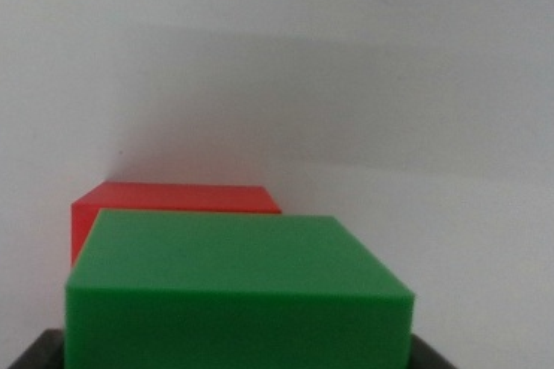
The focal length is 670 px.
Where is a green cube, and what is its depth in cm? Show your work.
Position in the image: (241, 311)
Edges: (66, 340), (409, 340)
Span in the image = 409 − 66 = 343 px
Actual span ≈ 5.3 cm
Depth = focal length × actual span / span in the image = 670 × 5.3 / 343 = 10.4 cm
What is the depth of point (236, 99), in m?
0.207
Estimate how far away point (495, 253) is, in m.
0.212
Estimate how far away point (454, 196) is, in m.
0.210
